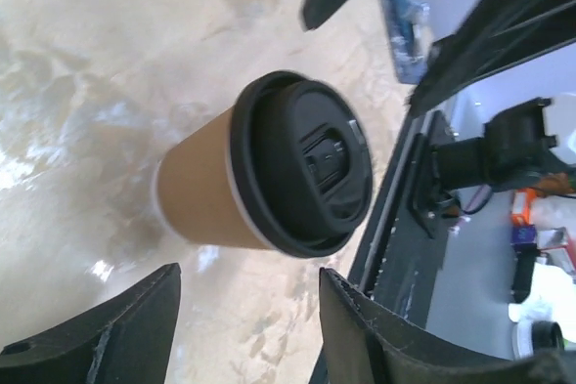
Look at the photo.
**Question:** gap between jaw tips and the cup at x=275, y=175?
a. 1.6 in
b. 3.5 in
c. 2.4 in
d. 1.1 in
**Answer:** a. 1.6 in

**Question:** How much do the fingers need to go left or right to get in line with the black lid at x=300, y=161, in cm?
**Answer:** 2.0 cm to the right.

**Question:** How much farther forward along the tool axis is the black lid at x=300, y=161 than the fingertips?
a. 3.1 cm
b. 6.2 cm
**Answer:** a. 3.1 cm

